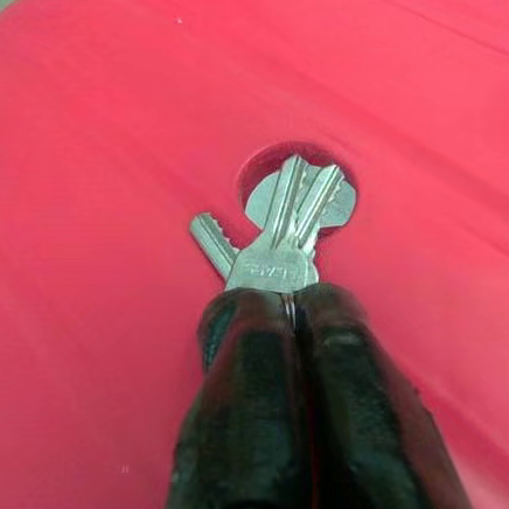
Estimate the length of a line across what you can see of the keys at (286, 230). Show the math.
Real size ≈ 3.9 cm
Edge pixels: (219, 273), (352, 189)
Size in pixels = √((352 - 219)² + (273 - 189)²) = 157 px
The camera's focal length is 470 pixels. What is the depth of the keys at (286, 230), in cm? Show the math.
Depth = focal length × real size / size in pixels = 470 × 3.9 / 157 = 11.7 cm
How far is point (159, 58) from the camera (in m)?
0.148
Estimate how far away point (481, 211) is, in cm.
10.7
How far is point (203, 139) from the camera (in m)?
0.132
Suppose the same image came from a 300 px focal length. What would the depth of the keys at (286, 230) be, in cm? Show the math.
Depth = focal length × real size / size in pixels = 300 × 3.9 / 157 = 7.5 cm
